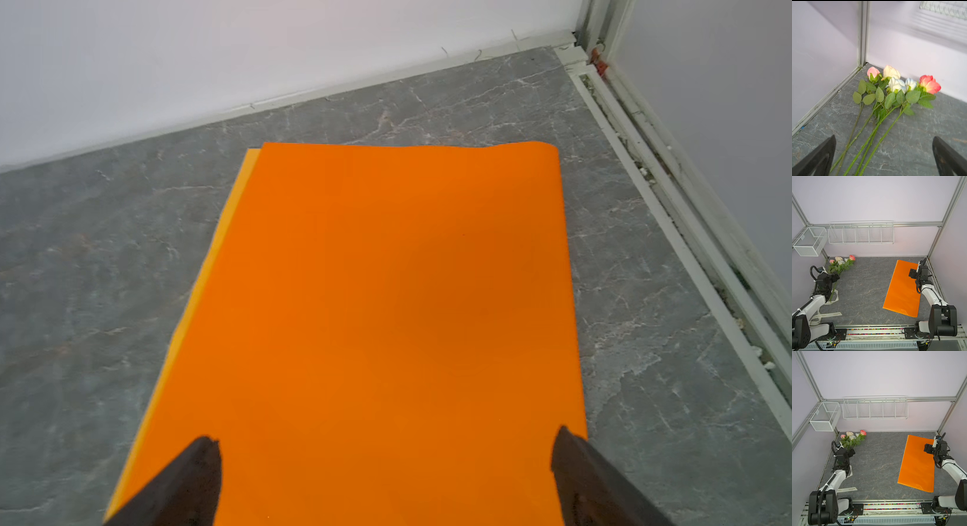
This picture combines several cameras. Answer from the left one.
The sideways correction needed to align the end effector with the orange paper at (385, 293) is 0.2 cm to the right.
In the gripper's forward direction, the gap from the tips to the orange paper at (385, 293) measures 17.2 cm.
